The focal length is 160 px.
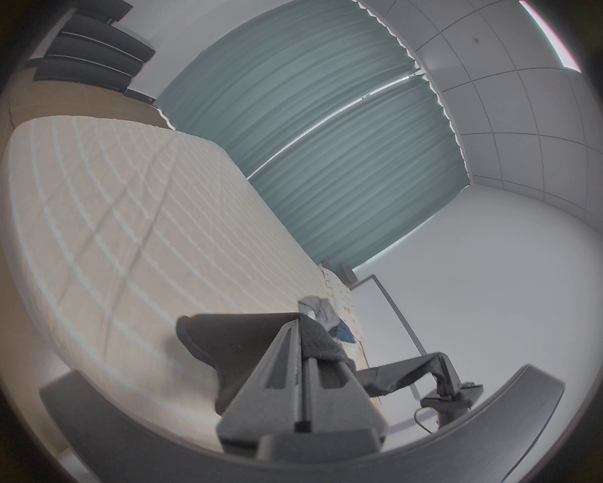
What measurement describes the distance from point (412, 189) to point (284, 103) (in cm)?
172.6

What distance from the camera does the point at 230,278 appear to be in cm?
49.1

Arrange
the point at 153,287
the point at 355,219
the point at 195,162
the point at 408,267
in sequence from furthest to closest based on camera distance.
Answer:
the point at 355,219, the point at 408,267, the point at 195,162, the point at 153,287

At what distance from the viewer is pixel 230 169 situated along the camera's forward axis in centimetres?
109.1

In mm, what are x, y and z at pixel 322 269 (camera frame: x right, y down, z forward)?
(231, 298, 1701)

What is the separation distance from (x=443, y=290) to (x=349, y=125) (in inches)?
70.63

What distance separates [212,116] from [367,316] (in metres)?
2.552

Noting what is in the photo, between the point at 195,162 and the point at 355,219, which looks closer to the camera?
the point at 195,162

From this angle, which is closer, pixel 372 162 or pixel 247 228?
pixel 247 228

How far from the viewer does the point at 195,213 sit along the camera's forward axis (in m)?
0.506

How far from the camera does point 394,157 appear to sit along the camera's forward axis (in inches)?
60.92

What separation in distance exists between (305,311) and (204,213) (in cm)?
61.2

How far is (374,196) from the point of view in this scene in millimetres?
1725

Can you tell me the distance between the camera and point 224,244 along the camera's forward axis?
0.565m

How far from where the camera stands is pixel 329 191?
1.703m

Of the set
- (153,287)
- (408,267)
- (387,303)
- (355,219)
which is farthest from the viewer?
(355,219)

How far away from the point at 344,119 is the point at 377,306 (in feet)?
6.225

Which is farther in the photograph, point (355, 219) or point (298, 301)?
point (355, 219)

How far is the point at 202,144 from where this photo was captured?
2.848ft

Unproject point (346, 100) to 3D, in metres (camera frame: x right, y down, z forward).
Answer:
(0.468, -1.440, 1.313)

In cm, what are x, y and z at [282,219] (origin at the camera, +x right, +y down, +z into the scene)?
(-20.6, -24.8, 181.1)

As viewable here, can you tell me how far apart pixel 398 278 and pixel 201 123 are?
2.655 m

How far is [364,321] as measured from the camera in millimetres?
1366
